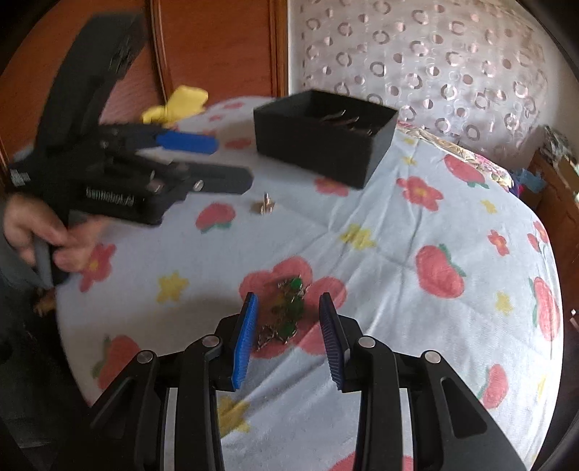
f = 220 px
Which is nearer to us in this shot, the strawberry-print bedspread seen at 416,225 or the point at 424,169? the strawberry-print bedspread seen at 416,225
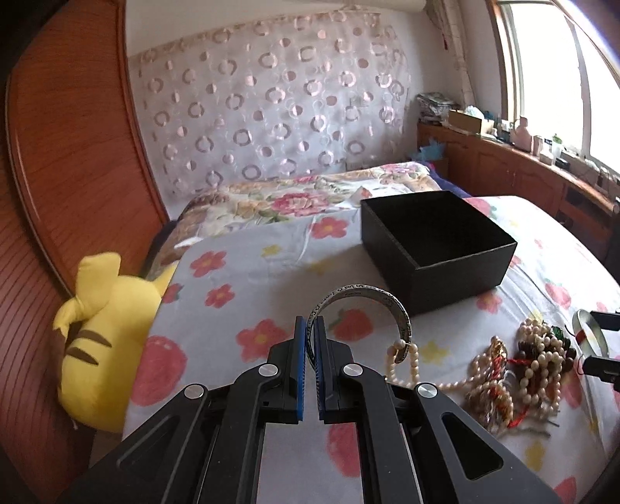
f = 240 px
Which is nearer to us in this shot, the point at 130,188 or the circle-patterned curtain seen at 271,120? the point at 130,188
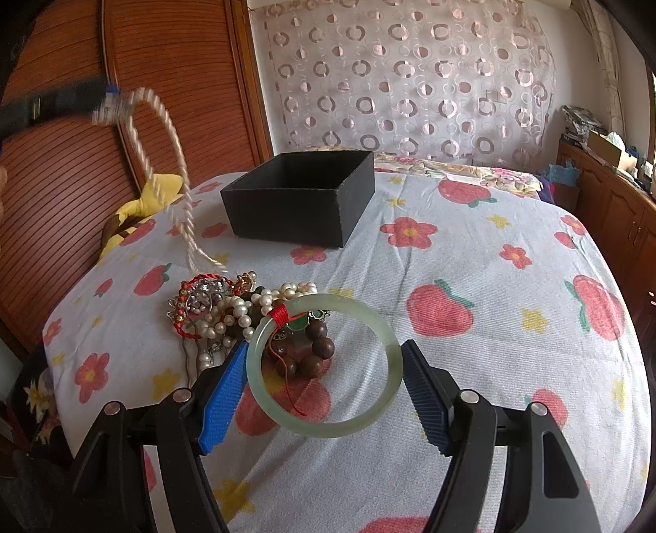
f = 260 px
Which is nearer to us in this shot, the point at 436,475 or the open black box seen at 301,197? the point at 436,475
